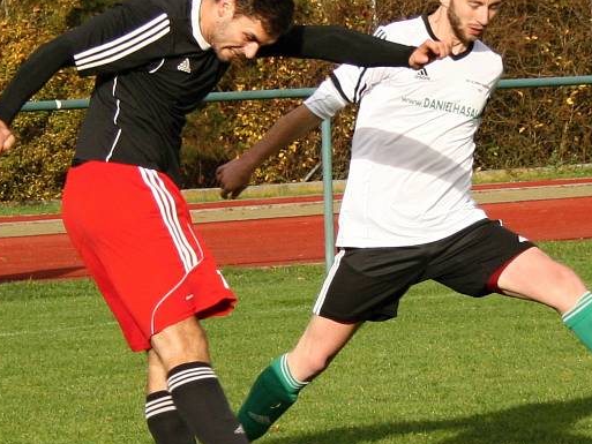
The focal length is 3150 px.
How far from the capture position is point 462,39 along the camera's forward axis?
38.0ft

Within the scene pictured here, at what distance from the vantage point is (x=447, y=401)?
1472cm

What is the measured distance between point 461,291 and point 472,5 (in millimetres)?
1060

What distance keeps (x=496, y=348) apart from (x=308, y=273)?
8.64 metres

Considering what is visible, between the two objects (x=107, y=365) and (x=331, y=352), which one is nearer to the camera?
(x=331, y=352)

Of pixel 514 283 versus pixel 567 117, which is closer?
pixel 514 283

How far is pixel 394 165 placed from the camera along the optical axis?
11556mm

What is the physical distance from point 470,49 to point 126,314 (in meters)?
2.45

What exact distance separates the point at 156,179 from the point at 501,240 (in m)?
2.04

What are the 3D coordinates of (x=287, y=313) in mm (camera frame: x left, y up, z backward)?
(55, -619, -21408)

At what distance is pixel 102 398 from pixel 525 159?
2738 cm

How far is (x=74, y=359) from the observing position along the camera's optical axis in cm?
1806

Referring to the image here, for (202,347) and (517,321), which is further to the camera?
(517,321)

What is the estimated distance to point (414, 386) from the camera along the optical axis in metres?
15.5

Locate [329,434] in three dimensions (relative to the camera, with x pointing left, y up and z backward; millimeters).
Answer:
(-143, -908, -13488)

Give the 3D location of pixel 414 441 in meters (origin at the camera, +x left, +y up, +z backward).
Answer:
(-0.49, -0.91, -13.08)

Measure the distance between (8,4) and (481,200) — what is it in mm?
10558

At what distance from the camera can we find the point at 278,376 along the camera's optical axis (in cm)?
1159

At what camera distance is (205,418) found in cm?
945

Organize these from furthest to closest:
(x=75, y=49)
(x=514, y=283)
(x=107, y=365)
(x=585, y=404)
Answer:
(x=107, y=365)
(x=585, y=404)
(x=514, y=283)
(x=75, y=49)

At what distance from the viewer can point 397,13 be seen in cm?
4728

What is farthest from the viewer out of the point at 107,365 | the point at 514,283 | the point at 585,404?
the point at 107,365

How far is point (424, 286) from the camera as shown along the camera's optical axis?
2438cm
